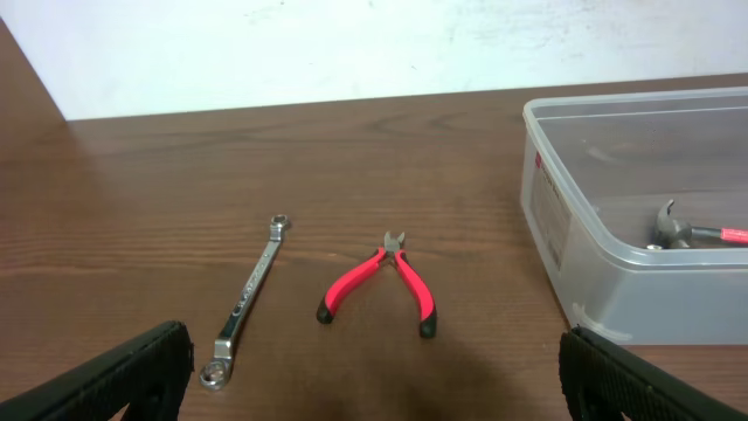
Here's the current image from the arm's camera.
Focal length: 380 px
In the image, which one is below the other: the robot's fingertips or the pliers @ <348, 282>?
The robot's fingertips.
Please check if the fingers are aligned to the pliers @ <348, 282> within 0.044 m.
No.
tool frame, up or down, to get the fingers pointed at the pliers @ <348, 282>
Down.
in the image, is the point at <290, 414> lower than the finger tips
Yes.
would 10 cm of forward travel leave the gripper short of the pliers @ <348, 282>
Yes.
